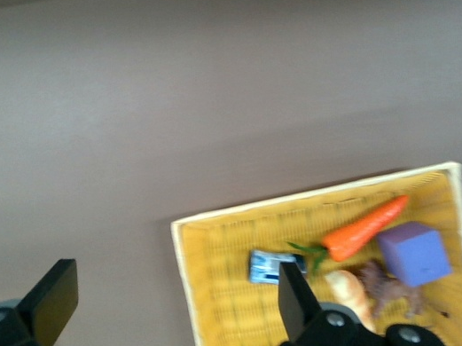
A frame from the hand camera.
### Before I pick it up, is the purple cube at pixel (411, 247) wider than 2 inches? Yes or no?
yes

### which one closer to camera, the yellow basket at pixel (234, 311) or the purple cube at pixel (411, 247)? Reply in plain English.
When the yellow basket at pixel (234, 311) and the purple cube at pixel (411, 247) are compared by distance to the camera, the closer is the purple cube.

